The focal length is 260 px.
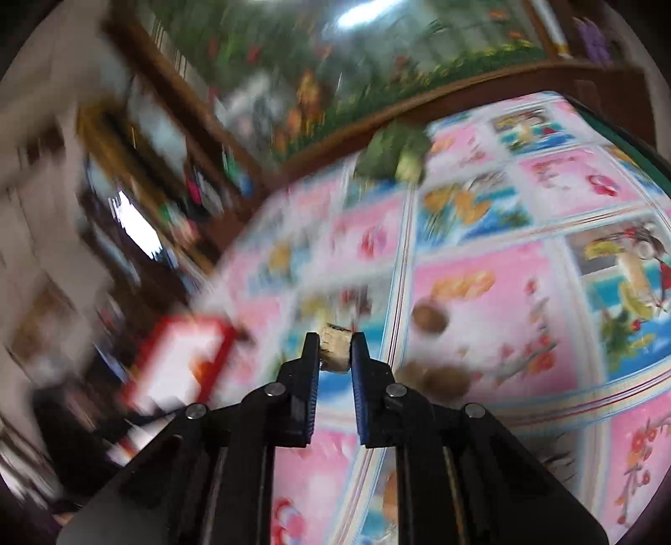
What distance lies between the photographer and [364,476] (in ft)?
0.420

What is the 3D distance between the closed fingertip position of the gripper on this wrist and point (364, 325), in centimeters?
9.8

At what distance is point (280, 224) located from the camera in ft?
1.815

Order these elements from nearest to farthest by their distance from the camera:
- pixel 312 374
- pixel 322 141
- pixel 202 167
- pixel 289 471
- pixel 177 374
pixel 312 374
pixel 289 471
pixel 177 374
pixel 322 141
pixel 202 167

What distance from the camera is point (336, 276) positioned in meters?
0.299

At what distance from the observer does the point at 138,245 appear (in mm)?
2815

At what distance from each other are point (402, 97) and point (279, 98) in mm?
634

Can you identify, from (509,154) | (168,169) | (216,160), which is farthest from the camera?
(168,169)

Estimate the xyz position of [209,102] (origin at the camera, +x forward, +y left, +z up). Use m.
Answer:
(1.155, 0.741, 1.047)

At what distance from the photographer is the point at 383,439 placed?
6.2 cm

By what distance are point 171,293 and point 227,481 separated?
13.035 feet

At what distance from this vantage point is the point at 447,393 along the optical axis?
13.3 cm

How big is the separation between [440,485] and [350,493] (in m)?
0.127

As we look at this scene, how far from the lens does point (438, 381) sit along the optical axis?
13.6 centimetres

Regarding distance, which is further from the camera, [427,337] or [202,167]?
[202,167]

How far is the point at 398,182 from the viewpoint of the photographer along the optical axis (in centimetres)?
38.0

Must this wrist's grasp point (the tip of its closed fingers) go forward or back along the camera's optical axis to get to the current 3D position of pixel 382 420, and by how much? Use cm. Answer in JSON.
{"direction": "back", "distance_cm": 6.2}

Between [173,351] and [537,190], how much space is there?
1.988 feet

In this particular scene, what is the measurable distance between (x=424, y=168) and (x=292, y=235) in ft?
0.854

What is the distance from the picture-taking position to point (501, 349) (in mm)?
136

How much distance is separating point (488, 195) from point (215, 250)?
2292 mm

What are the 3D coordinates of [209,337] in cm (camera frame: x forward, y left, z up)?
(36.5, 19.2, -9.6)

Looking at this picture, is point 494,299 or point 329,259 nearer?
point 494,299

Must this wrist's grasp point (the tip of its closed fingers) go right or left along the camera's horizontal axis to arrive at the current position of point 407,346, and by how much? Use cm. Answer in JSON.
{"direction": "right", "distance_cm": 5.5}

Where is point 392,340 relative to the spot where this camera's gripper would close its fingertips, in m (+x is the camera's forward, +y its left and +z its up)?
(0.066, -0.046, -0.014)

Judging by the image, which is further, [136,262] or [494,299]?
[136,262]

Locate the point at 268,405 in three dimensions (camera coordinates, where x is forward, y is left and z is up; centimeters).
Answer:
(6.9, 1.9, -3.8)
